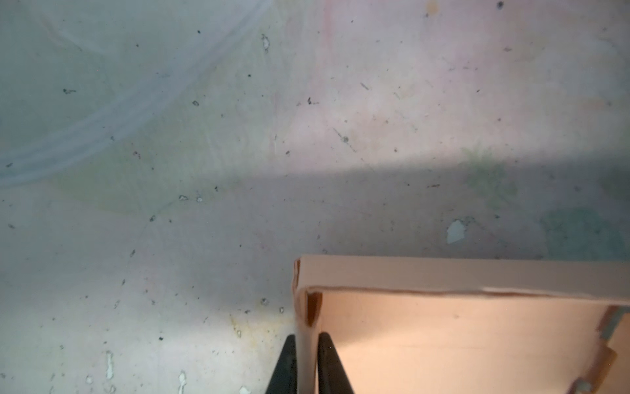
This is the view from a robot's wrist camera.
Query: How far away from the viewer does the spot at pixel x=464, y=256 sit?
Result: ~118mm
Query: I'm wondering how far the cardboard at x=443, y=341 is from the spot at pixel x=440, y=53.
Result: ~135mm
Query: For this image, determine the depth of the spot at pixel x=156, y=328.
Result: ~131mm
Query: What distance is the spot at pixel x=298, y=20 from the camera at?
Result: ~116mm
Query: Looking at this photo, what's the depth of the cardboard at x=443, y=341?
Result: ~108mm
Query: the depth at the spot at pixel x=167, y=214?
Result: ~126mm
